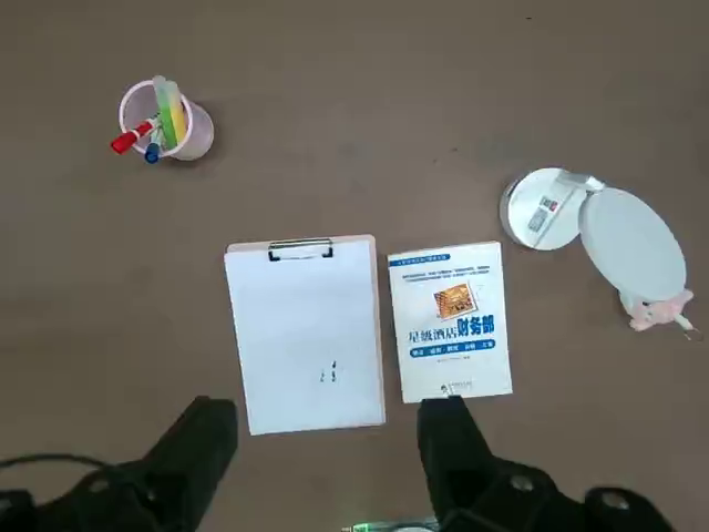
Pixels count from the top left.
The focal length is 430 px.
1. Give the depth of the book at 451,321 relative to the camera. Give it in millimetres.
654 millimetres.
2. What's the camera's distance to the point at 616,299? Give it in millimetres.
667 millimetres.
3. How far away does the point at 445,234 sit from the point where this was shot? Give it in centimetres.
64.5 centimetres.
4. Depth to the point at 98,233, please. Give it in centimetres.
63.7 centimetres.
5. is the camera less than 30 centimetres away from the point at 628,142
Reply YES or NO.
NO.
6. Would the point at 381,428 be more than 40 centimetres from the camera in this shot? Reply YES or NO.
YES.
